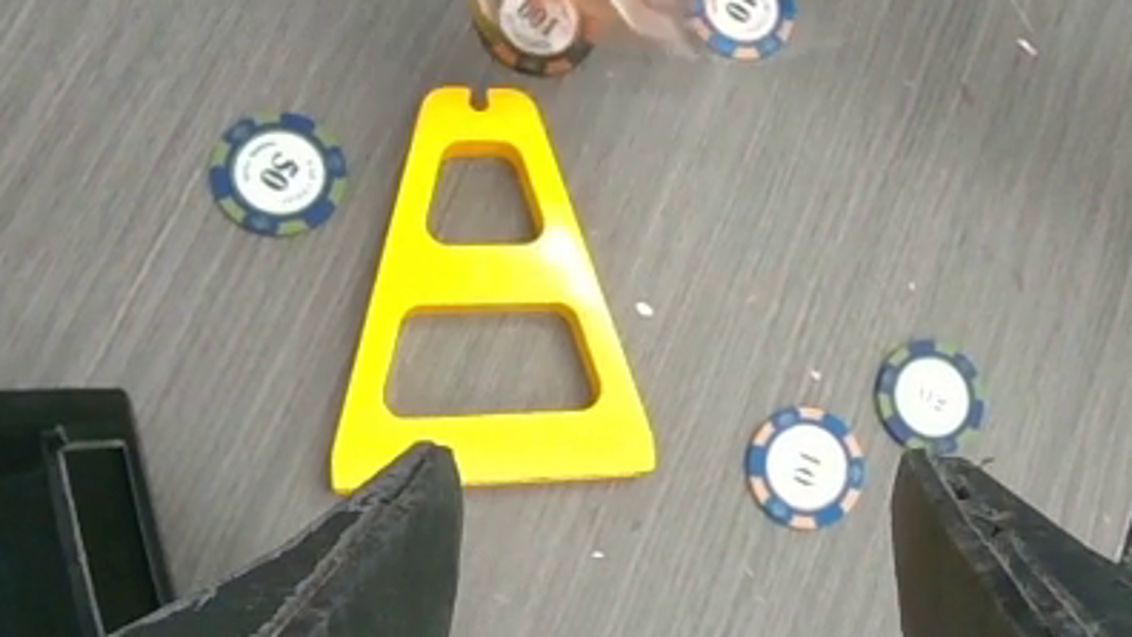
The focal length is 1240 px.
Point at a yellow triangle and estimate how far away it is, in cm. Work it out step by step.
Location: (518, 447)
Endpoints: (475, 102), (495, 484)
Apparent span = √((495 - 475)² + (484 - 102)²) = 383 px
Real span ≈ 12.0 cm
Depth = focal length × real span / apparent span = 1240 × 12.0 / 383 = 38.9 cm
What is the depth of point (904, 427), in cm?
42.2
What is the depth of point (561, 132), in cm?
41.3
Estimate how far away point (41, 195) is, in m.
0.363
